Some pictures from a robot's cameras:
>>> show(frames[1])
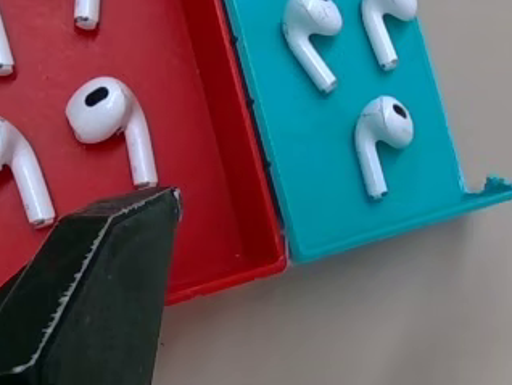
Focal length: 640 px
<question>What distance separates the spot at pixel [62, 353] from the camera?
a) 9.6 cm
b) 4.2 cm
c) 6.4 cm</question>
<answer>c)</answer>
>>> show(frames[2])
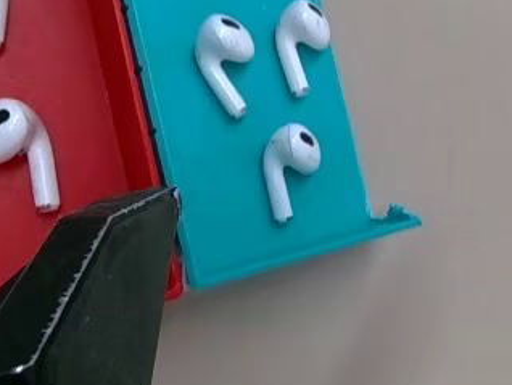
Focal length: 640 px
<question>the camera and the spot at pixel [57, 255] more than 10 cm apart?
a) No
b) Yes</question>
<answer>a)</answer>
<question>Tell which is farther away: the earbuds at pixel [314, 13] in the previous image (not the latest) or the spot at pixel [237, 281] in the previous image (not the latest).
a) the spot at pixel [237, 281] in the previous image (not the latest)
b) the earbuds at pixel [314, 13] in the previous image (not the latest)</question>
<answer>b)</answer>
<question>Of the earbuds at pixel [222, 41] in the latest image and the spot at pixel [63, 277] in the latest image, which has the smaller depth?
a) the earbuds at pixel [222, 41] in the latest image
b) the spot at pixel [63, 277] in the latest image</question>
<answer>b)</answer>
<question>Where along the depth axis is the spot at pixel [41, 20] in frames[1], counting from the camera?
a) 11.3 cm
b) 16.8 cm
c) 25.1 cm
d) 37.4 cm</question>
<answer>b)</answer>
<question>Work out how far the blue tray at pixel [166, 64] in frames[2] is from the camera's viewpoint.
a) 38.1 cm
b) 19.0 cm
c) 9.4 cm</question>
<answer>b)</answer>
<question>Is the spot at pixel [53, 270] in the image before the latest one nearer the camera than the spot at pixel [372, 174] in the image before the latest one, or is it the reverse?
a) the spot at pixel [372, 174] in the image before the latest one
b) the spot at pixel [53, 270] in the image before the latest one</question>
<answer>b)</answer>
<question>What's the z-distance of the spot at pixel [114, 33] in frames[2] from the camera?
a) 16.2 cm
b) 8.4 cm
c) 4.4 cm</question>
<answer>a)</answer>
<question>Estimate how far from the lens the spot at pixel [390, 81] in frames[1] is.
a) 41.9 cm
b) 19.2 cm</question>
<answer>b)</answer>
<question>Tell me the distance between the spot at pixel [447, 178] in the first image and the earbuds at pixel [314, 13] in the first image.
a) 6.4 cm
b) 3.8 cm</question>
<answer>a)</answer>
